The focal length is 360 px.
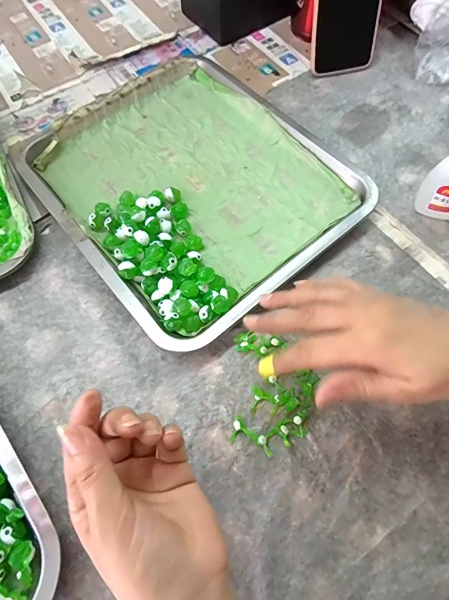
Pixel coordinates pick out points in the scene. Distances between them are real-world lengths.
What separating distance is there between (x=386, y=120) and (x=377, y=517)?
0.399 m

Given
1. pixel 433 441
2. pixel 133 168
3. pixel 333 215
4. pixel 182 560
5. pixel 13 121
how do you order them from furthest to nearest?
pixel 13 121 → pixel 133 168 → pixel 333 215 → pixel 433 441 → pixel 182 560

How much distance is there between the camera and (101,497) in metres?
0.175

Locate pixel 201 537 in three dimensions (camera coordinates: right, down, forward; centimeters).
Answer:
(-1.3, 12.9, 19.6)

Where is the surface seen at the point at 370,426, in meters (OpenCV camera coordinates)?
(0.113, 0.098, 0.279)

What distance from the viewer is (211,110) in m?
0.429

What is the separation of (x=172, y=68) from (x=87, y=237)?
251 mm

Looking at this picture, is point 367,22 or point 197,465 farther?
point 367,22

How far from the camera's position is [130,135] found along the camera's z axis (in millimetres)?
419

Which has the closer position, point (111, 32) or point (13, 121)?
point (13, 121)

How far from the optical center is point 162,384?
30.2cm

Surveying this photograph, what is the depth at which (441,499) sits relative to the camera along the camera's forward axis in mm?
255

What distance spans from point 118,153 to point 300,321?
30.1cm

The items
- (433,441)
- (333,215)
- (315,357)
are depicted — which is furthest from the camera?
(333,215)

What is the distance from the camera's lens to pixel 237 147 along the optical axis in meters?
0.406

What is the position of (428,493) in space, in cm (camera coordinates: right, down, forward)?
(14.5, 13.8, 25.7)

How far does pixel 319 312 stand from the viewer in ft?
0.779

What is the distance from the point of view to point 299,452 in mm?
274

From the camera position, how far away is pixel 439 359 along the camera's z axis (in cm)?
20.5

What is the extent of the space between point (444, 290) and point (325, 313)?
0.161m

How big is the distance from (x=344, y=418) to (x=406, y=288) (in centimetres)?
13.3

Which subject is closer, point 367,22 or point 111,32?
point 367,22

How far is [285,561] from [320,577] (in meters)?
0.024
